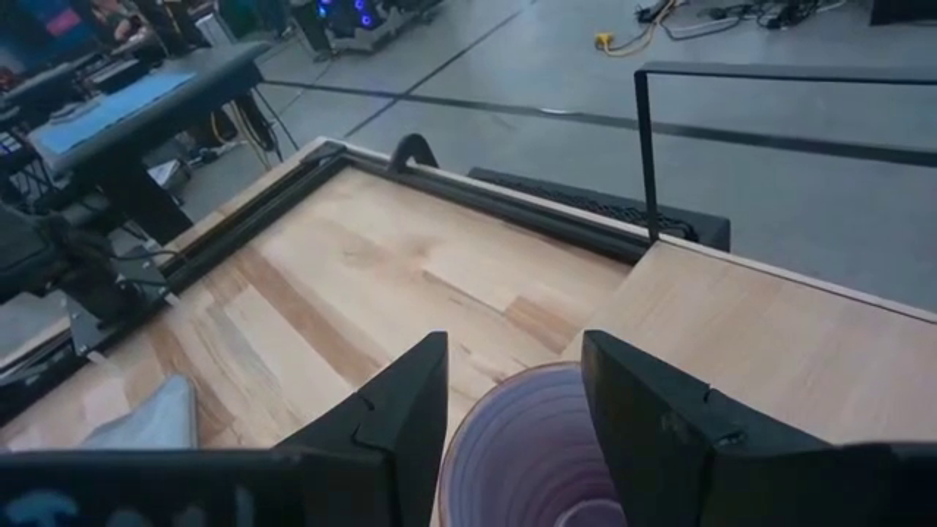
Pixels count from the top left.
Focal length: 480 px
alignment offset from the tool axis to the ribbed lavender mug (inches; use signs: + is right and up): 1, -4
